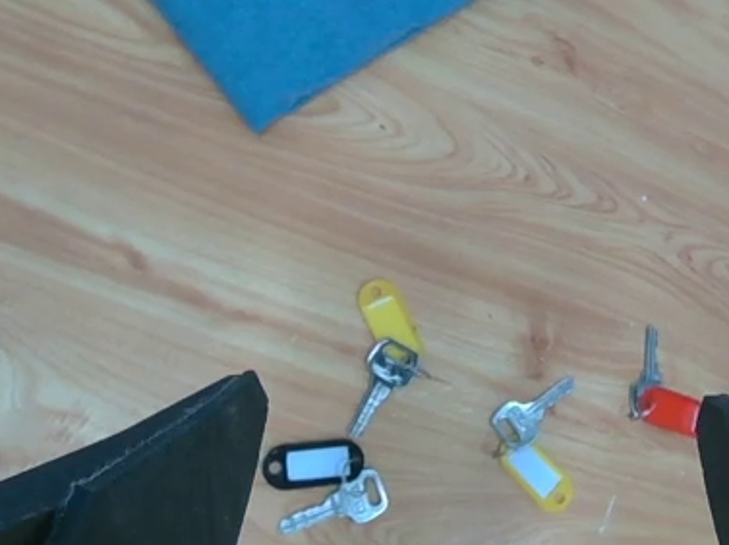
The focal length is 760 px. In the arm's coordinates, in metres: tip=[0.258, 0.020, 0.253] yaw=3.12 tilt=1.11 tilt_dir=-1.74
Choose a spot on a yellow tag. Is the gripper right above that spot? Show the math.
Yellow tag: at (530, 466)
Spot straight below the gripper: (341, 440)
Offset right in the image ≈ 0.101 m
Offset up in the image ≈ -0.010 m
Image right, in the arm's axes = (cos(yaw), sin(yaw)) = (cos(3.12), sin(3.12)) = (-1.000, 0.022)
Image up, in the arm's axes = (-sin(yaw), cos(yaw)) = (-0.022, -1.000)
Move = offset right × image right + offset up × image up = 0.101 × (-1.000, 0.022) + (-0.010) × (-0.022, -1.000) = (-0.101, 0.012) m
Goal = tip + move = (0.258, 0.020) + (-0.101, 0.012) = (0.157, 0.032) m
Length of the move = √((-0.101)² + 0.012²) = 0.102 m
Lined up (within 0.02 m)? 0.102 ≥ 0.02, so no
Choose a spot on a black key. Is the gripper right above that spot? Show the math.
Black key: at (294, 462)
Spot straight below the gripper: (341, 440)
Offset right in the image ≈ -0.022 m
Offset up in the image ≈ -0.011 m
Image right, in the arm's axes = (cos(yaw), sin(yaw)) = (cos(3.12), sin(3.12)) = (-1.000, 0.022)
Image up, in the arm's axes = (-sin(yaw), cos(yaw)) = (-0.022, -1.000)
Move = offset right × image right + offset up × image up = -0.022 × (-1.000, 0.022) + (-0.011) × (-0.022, -1.000) = (0.022, 0.011) m
Goal = tip + move = (0.258, 0.020) + (0.022, 0.011) = (0.280, 0.031) m
Length of the move = √(0.022² + 0.011²) = 0.025 m
Lined up (within 0.02 m)? 0.025 ≥ 0.02, so no
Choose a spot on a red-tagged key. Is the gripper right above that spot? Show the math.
Red-tagged key: at (668, 408)
Spot straight below the gripper: (341, 440)
Offset right in the image ≈ 0.183 m
Offset up in the image ≈ 0.025 m
Image right, in the arm's axes = (cos(yaw), sin(yaw)) = (cos(3.12), sin(3.12)) = (-1.000, 0.022)
Image up, in the arm's axes = (-sin(yaw), cos(yaw)) = (-0.022, -1.000)
Move = offset right × image right + offset up × image up = 0.183 × (-1.000, 0.022) + 0.025 × (-0.022, -1.000) = (-0.184, -0.021) m
Goal = tip + move = (0.258, 0.020) + (-0.184, -0.021) = (0.074, -0.001) m
Length of the move = √((-0.184)² + (-0.021)²) = 0.185 m
Lined up (within 0.02 m)? 0.185 ≥ 0.02, so no
